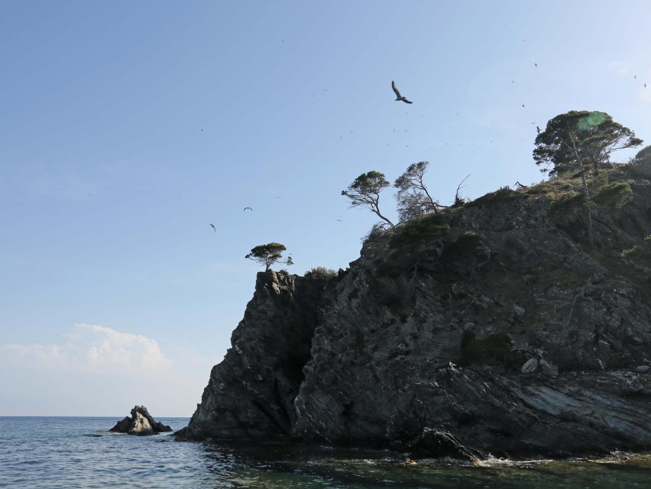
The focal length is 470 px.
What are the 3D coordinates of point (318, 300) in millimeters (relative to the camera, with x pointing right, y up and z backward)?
(-988, -7262, -60678)

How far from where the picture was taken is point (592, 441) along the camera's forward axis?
3016 centimetres

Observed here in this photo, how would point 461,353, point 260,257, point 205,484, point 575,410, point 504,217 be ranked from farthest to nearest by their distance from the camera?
point 260,257 > point 504,217 > point 461,353 > point 575,410 > point 205,484

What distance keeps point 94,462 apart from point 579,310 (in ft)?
139

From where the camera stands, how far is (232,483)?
1033 inches

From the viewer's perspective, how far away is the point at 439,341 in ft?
136

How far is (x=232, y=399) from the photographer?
53215 mm

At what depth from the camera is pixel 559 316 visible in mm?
38450

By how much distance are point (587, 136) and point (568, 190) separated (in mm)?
9751

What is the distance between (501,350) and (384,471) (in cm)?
1513

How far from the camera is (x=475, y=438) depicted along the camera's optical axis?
33126mm

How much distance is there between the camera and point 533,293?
140ft

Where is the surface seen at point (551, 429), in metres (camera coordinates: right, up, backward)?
(15.05, -12.35, -31.23)

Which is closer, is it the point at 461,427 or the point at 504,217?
the point at 461,427

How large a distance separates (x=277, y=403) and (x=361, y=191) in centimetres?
3321

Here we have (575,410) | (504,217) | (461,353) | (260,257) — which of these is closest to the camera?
(575,410)

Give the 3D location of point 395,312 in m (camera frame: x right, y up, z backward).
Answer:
(7.07, -6.87, -47.27)

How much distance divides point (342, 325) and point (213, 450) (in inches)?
677

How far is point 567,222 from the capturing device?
4837 centimetres

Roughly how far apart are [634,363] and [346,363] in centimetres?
2346

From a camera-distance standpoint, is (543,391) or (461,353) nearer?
(543,391)

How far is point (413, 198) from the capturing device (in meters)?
69.3

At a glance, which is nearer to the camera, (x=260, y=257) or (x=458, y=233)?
(x=458, y=233)
